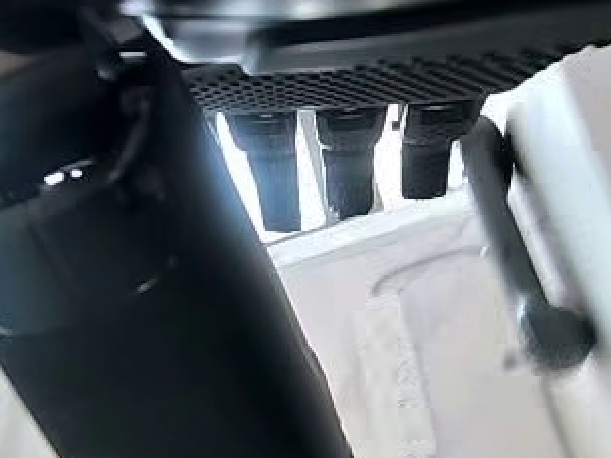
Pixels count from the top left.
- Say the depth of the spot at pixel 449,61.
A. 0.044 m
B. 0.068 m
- B
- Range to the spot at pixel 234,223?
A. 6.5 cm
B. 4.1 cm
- A
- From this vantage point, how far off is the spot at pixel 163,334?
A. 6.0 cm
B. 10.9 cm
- A
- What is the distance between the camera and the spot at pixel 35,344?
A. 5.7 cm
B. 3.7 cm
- A
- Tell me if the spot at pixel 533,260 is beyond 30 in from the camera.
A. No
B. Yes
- A
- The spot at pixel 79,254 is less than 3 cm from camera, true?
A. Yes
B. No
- B
